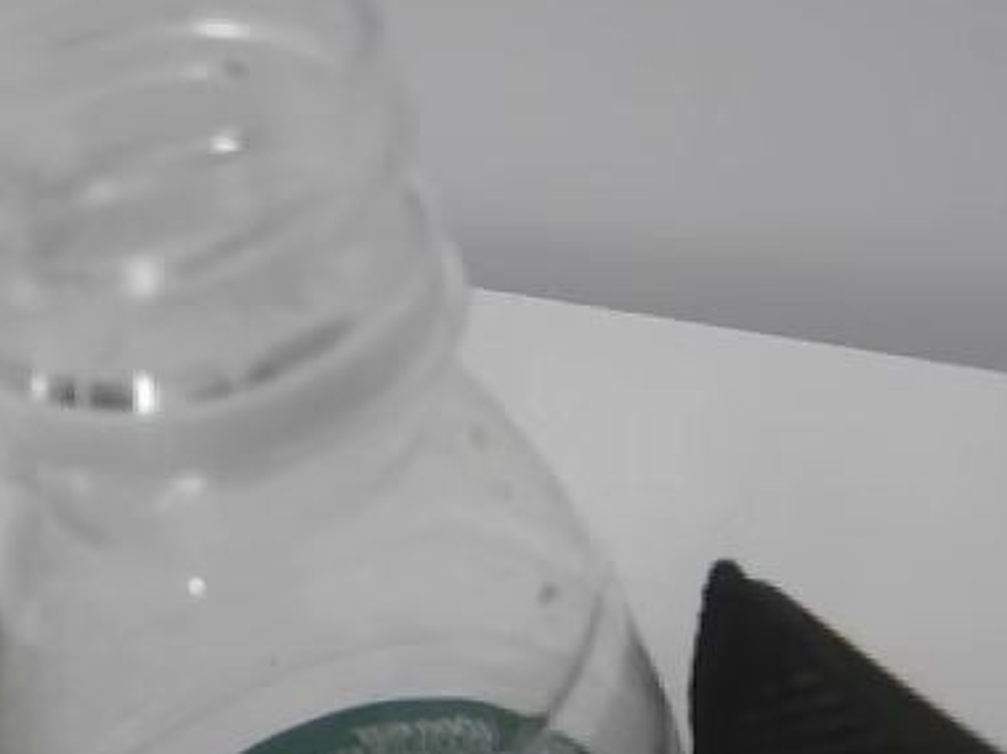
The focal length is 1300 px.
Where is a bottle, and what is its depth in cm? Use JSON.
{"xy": [150, 128], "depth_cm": 39.9}
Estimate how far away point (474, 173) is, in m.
0.352
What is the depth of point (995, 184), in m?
0.286
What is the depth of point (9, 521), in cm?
31.3
